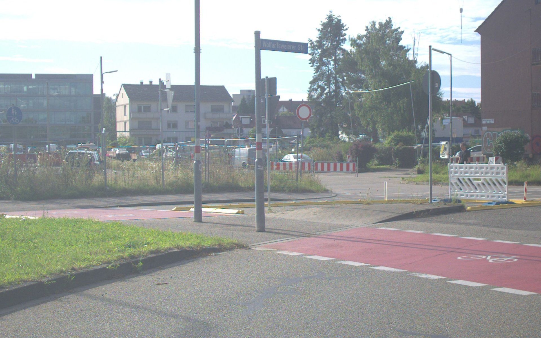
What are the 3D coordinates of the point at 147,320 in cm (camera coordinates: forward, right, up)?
(861, -108, -138)

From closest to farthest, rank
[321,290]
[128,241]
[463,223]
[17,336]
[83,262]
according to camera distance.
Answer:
[17,336] < [321,290] < [83,262] < [128,241] < [463,223]

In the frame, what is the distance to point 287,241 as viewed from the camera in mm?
15940

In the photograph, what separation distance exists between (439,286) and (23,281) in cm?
460

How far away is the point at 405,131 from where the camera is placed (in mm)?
74147

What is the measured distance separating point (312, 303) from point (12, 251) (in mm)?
4562

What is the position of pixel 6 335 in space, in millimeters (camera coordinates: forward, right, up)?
(8021, -2175, -1398)

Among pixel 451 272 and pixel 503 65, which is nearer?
pixel 451 272

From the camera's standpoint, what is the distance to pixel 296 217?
2093 centimetres

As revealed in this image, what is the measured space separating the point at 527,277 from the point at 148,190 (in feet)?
64.3

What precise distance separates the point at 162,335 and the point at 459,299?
3474 millimetres

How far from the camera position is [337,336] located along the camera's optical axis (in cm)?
797

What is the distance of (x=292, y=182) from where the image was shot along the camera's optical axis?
32.9 m

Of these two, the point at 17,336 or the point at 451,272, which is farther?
the point at 451,272

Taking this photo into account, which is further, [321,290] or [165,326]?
[321,290]

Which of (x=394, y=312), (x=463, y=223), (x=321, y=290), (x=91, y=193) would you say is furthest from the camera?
(x=91, y=193)

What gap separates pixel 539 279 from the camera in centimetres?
1152

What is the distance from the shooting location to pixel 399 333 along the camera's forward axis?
8.11 m

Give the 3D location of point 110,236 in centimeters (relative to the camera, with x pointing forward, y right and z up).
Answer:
(1487, -243, -109)

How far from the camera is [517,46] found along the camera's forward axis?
6366 cm

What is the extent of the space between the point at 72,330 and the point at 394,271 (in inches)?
207

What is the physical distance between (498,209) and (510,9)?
43.8m

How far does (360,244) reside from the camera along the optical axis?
15.3 metres
